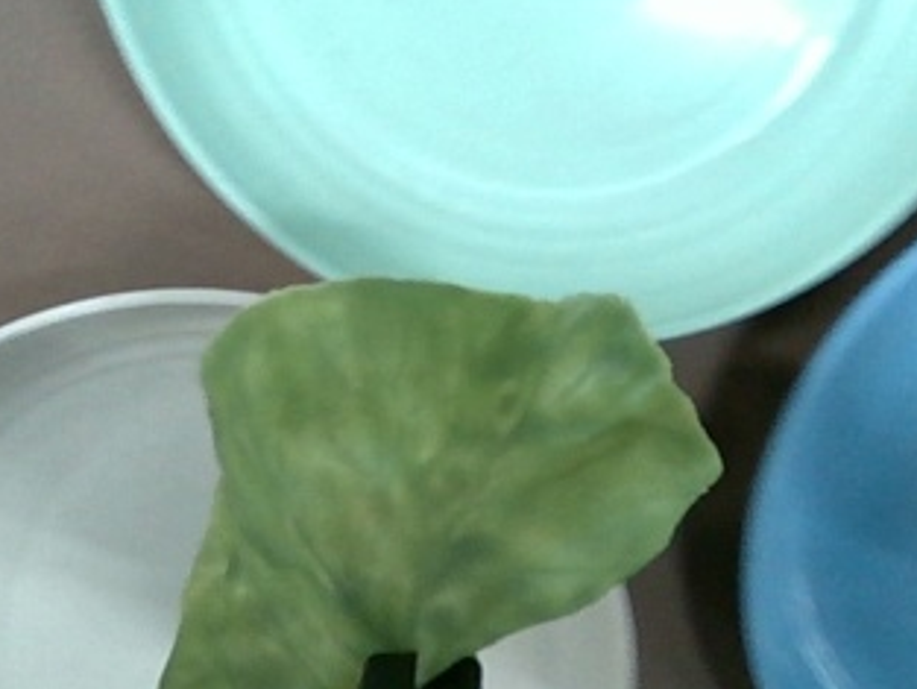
**Question:** check: width of the lettuce < 100 mm? Return a boolean.
**Answer:** True

